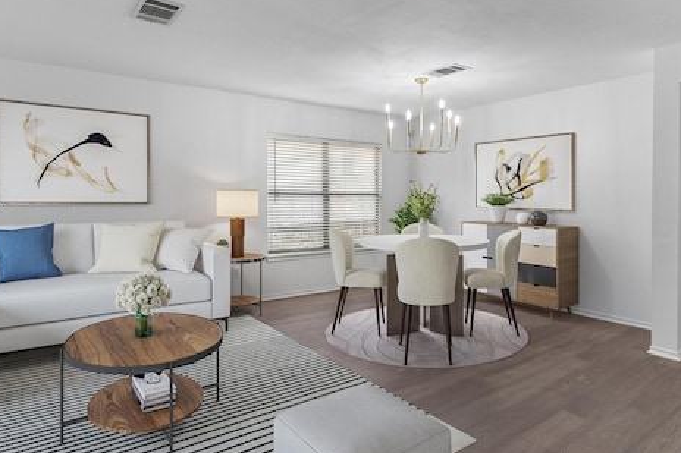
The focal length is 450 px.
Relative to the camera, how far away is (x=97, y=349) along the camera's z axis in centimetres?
227

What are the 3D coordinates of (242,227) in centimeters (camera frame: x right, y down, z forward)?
(-102, 0, 480)

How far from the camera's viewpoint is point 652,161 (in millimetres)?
3653

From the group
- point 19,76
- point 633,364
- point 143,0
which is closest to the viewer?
point 143,0

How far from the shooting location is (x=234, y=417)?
8.46 feet

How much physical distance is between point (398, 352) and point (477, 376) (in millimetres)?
680

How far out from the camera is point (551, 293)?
14.7ft

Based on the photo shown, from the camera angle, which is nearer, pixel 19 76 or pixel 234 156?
pixel 19 76

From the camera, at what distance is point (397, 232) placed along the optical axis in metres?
6.29

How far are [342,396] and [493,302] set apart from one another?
3898mm

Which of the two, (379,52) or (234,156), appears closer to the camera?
(379,52)

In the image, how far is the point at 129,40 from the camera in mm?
3372

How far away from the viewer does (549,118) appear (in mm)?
4823

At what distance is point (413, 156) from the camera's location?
21.8 ft

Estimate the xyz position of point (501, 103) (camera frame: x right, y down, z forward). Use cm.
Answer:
(196, -150, 532)

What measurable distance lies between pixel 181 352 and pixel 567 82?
14.0ft

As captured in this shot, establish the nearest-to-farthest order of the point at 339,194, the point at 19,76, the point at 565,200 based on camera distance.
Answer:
the point at 19,76
the point at 565,200
the point at 339,194

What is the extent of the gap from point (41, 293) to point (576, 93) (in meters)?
5.10

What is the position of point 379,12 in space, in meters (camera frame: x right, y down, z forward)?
(0.25, -1.36, 2.76)

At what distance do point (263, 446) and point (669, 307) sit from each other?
3.07m

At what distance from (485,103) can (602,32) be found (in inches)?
92.9

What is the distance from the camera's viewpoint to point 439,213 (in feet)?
20.5

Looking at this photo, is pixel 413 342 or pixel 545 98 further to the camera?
pixel 545 98
